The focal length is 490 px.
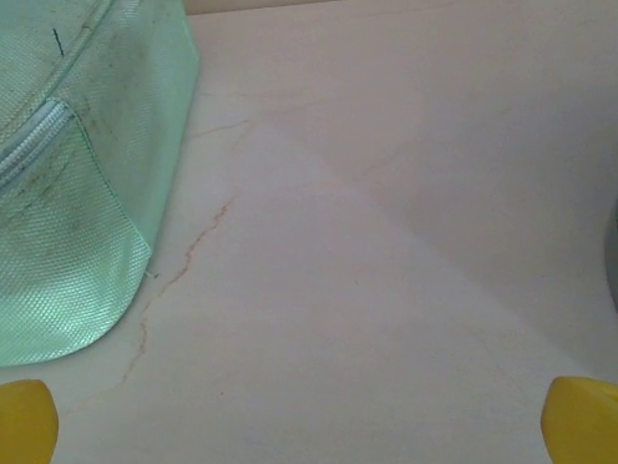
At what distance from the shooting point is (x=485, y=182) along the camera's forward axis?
23.0 cm

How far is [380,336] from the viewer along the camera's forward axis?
0.600ft

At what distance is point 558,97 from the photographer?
26.8 cm

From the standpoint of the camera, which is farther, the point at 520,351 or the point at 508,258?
the point at 508,258

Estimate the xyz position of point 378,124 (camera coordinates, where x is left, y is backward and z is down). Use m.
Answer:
(-0.038, -0.269, -0.059)

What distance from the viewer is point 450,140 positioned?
25.4 centimetres

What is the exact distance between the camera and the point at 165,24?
0.860 feet

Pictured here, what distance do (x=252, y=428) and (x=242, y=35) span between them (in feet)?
0.966

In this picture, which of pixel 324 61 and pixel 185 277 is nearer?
pixel 185 277

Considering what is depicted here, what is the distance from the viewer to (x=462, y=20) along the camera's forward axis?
0.339 m

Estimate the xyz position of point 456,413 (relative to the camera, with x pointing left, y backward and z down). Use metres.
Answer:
(-0.048, -0.161, 0.059)

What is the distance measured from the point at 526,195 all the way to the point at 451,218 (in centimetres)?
3.7

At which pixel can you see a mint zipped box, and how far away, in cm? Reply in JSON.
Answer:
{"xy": [14, 174], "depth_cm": 13.7}

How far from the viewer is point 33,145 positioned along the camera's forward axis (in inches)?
5.60

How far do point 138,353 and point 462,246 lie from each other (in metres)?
0.137

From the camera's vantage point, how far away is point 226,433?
0.537ft

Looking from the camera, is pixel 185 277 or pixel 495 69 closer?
pixel 185 277

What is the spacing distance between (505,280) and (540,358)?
34 millimetres
